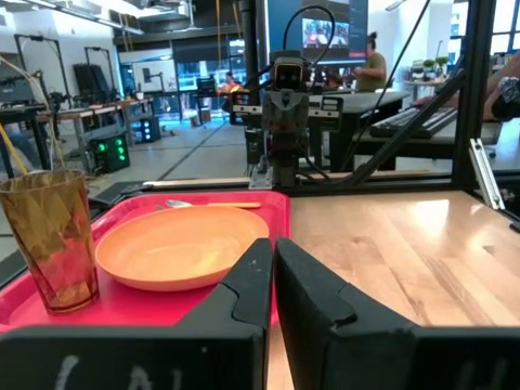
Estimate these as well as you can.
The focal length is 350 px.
**How long is the cup please?
a: 16.7 centimeters
b: 33.4 centimeters**
a

**distance the tray at pixel (127, 307) and the cup at pixel (42, 198)
a: 10.4 centimeters
b: 7.0 centimeters
c: 15.5 centimeters
d: 4.7 centimeters**
c

